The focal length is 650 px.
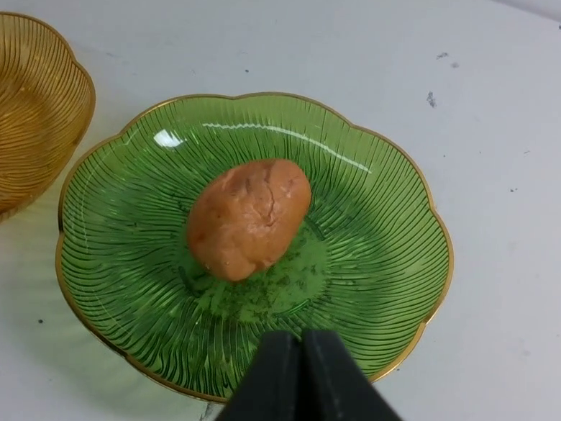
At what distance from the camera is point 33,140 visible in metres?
0.481

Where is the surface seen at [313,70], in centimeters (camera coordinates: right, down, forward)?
(3.0, -12.7, 59.4)

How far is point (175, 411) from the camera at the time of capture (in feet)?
1.224

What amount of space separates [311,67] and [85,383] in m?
0.348

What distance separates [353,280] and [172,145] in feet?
0.536

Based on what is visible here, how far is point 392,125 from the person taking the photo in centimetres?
55.8

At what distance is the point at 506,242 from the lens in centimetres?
48.9

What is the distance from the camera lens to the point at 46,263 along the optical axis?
0.425 m

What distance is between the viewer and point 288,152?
0.490 metres

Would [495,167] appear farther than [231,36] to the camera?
No

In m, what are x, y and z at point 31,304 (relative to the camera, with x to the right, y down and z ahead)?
(-0.155, 0.058, 0.406)

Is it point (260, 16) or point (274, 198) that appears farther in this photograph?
point (260, 16)

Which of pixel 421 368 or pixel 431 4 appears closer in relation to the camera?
pixel 421 368

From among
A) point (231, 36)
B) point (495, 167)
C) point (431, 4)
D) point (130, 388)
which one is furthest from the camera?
point (431, 4)

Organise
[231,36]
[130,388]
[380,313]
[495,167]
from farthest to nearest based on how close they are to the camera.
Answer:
[231,36]
[495,167]
[380,313]
[130,388]

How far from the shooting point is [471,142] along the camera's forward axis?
1.826 ft

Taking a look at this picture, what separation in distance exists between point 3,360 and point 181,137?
7.61 inches

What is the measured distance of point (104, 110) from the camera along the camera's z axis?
52.6 cm

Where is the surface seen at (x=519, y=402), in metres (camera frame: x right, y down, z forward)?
(0.148, 0.119, 0.406)

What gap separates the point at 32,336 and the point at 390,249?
9.40 inches

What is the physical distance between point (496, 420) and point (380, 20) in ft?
1.358

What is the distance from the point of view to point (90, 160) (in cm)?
43.5

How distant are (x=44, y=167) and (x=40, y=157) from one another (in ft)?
0.049
